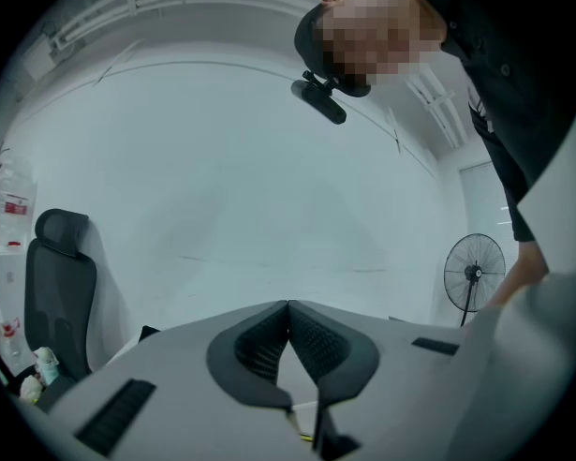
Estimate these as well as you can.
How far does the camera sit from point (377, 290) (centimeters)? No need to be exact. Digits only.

73

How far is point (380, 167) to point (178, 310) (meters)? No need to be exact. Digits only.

1.28

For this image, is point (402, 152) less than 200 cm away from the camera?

yep

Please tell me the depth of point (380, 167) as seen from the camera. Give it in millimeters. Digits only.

780

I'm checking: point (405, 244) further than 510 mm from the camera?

yep

